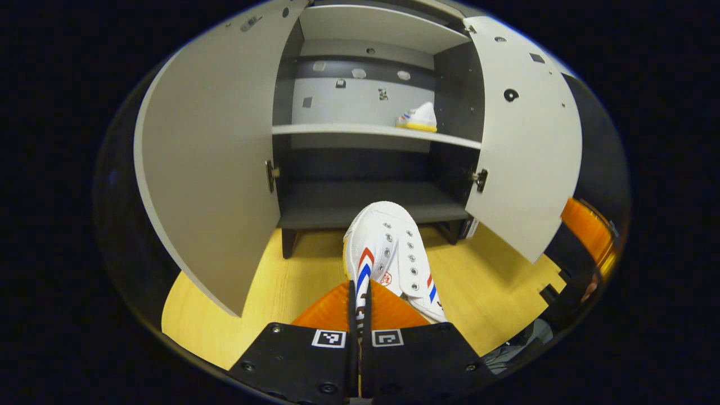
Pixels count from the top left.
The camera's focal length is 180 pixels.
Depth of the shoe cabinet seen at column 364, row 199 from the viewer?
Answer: Roughly 0.427 m.
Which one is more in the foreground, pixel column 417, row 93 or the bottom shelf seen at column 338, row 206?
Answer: The nearer one is the bottom shelf seen at column 338, row 206.
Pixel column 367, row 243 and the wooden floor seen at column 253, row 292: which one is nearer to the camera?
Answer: Pixel column 367, row 243 is nearer.
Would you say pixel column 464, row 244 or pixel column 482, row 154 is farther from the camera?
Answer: Pixel column 464, row 244 is the more distant one.
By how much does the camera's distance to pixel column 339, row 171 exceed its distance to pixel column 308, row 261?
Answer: Approximately 0.198 m.
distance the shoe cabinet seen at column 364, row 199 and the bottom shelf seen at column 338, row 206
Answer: Close to 0.076 m.
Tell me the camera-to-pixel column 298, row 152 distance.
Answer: Maybe 0.507 m.
